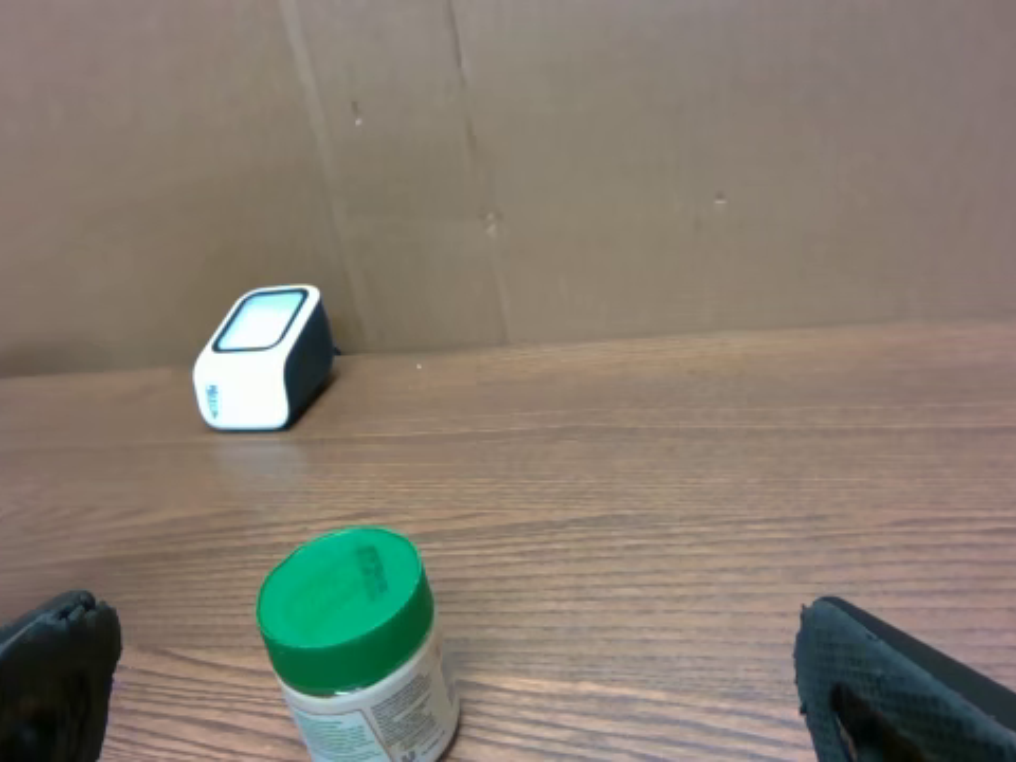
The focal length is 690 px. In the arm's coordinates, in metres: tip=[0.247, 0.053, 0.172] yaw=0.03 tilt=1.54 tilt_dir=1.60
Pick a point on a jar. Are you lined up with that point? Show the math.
Jar: pixel (346, 621)
Spot straight below the gripper: below the picture
Offset right in the picture ≈ -0.064 m
Offset up in the picture ≈ 0.112 m
Picture right, in the arm's axes = (cos(yaw), sin(yaw)) = (cos(0.03), sin(0.03)) = (1.000, 0.030)
Picture up, in the arm's axes = (-sin(yaw), cos(yaw)) = (-0.030, 1.000)
Move = offset right × picture right + offset up × picture up = -0.064 × (1.000, 0.030) + 0.112 × (-0.030, 1.000) = (-0.067, 0.110) m
New position = tip + move = (0.247, 0.053) + (-0.067, 0.110) = (0.180, 0.163) m
Length of the move = √((-0.067)² + 0.110²) = 0.129 m
Lined up (within 0.02 m)? 0.129 ≥ 0.02, so no
